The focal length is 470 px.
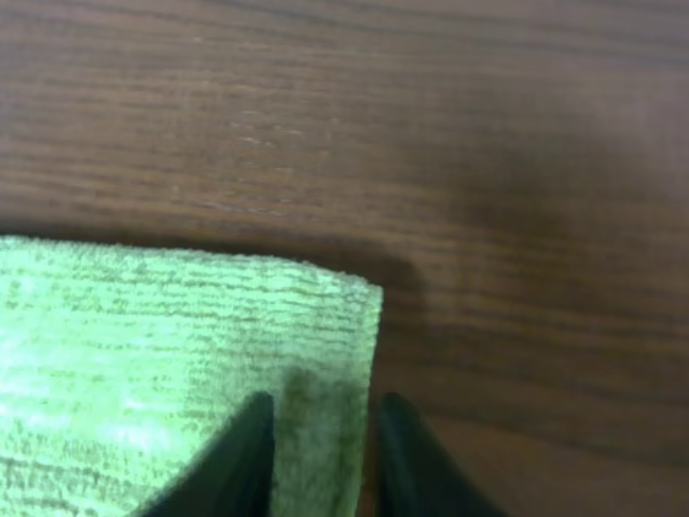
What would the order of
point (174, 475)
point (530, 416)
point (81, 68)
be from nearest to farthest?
point (174, 475) → point (530, 416) → point (81, 68)

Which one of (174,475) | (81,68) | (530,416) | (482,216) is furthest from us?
(81,68)

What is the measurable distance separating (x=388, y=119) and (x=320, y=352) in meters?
0.101

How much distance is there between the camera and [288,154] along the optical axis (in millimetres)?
166

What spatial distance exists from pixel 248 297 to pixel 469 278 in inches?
3.00

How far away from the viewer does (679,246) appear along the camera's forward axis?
15.6 cm

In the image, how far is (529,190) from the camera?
0.532ft

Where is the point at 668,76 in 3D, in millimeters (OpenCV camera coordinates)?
(122, -69, 182)

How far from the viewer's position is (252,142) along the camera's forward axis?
0.550 feet

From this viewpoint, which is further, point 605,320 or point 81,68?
point 81,68

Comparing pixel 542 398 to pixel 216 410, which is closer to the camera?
pixel 216 410

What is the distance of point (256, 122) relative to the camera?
0.171 metres

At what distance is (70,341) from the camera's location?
10.5 cm

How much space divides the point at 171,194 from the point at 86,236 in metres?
0.031

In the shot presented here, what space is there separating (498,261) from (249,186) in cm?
8.6

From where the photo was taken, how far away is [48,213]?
156mm

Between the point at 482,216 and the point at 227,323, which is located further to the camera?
the point at 482,216

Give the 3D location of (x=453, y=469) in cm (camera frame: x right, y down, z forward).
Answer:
(1.5, 2.9, 6.4)

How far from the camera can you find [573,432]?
134 millimetres

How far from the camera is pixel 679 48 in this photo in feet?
0.614

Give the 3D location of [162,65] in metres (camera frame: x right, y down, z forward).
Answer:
(-0.071, -0.076, 0.180)

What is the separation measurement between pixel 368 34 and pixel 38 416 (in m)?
0.171
